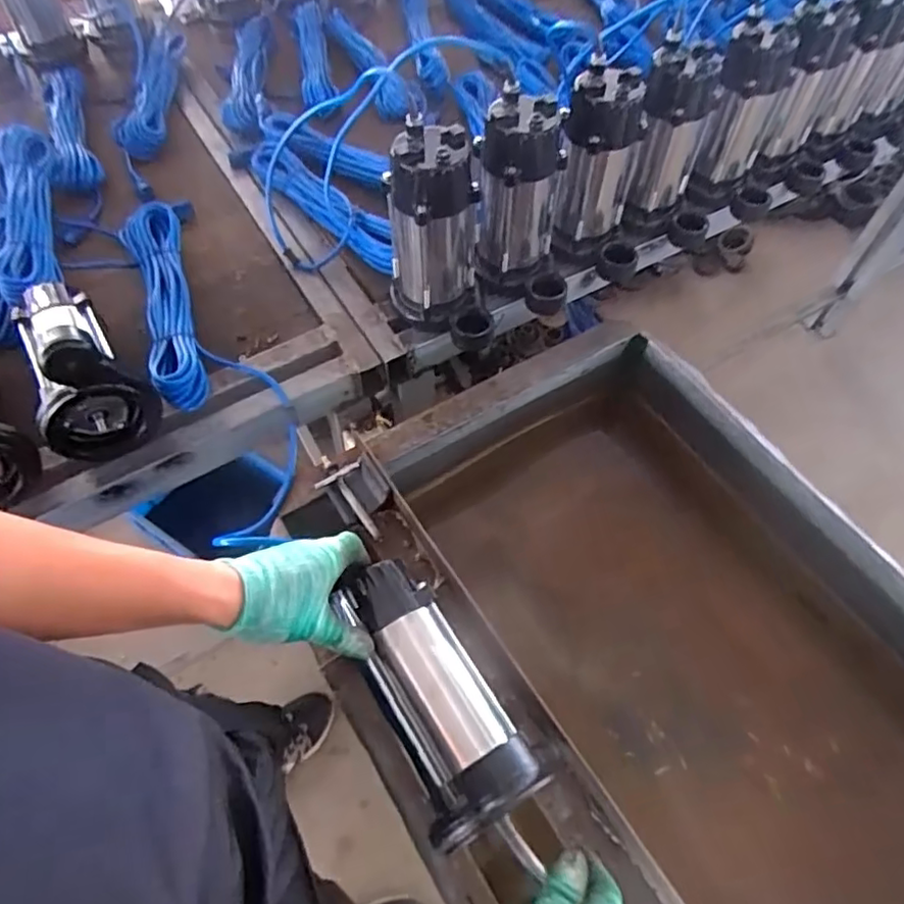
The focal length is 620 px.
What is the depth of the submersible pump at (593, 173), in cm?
82.5
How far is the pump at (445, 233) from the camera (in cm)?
75.5
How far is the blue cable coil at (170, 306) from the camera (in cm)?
82.2
